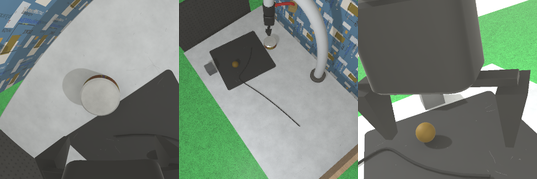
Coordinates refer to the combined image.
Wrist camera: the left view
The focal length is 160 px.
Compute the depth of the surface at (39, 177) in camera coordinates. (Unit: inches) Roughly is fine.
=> The depth is 24 inches.
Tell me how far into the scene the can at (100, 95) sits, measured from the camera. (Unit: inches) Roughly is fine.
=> About 12 inches from the camera.
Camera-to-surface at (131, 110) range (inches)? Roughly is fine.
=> The camera is 14 inches from the surface at (131, 110).
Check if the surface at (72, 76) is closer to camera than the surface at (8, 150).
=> yes
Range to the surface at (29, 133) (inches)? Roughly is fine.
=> Close to 16 inches.
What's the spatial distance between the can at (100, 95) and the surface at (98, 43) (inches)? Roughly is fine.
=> approx 4 inches
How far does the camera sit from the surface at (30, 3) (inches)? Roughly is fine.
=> It's about 11 inches away.
